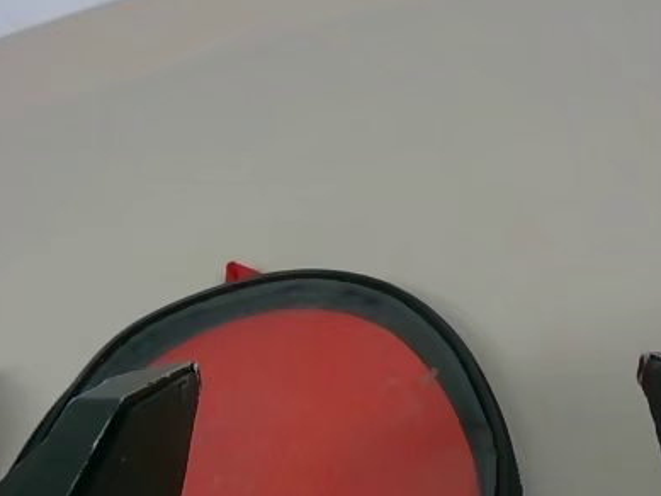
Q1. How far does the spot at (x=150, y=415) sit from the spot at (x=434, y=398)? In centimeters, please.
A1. Around 12.4 cm, point to point.

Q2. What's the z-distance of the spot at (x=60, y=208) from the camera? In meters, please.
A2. Roughly 0.332 m.

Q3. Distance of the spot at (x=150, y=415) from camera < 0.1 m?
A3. yes

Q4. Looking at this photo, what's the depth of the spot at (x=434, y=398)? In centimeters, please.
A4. It's roughly 19.1 cm from the lens.

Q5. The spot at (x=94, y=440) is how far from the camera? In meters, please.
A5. 0.069 m.

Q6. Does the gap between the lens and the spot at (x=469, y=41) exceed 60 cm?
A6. no

